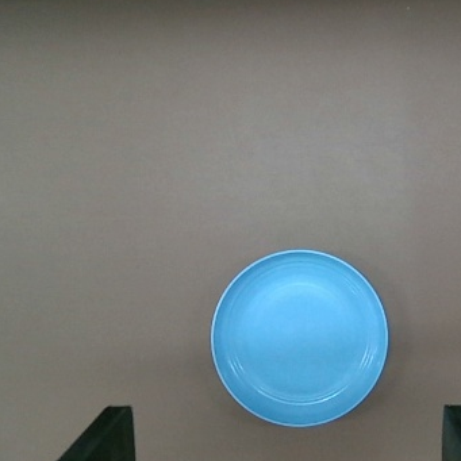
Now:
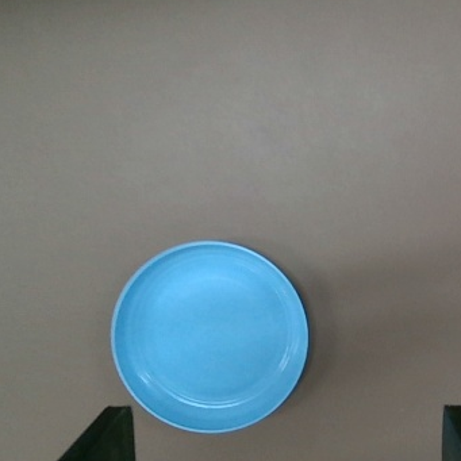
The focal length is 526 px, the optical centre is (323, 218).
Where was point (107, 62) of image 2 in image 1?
[245, 85]
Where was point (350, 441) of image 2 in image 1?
[408, 455]
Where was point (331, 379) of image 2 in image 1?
[399, 393]
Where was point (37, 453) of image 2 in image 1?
hidden
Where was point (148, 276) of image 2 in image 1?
[252, 274]
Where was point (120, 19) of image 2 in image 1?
[263, 51]
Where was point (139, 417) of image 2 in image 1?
[221, 404]
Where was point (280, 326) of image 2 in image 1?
[361, 337]
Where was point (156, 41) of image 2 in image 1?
[290, 73]
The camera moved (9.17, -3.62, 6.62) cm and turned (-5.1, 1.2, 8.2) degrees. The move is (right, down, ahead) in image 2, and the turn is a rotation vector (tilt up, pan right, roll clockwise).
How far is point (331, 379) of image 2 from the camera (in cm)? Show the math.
Same point in image 1: (399, 393)
Lens distortion: small
With the camera's turn undone = (399, 393) rotated by (5.1, -1.2, -8.2) degrees = (406, 331)
Shift in x = 406 - 331 = 75 px
Pixels from centre = 406 - 323 = 83 px
Depth = (focal length * move right - pixels from centre * move ahead) / shift = (526 * 9.17 - 83 * 6.62) / 75 = (4823.42 - 549.46) / 75 = 4273.96 / 75 = 57.0 cm
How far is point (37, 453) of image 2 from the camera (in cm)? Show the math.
Same point in image 1: hidden, so can't triangulate
Depth: about 55.2 cm
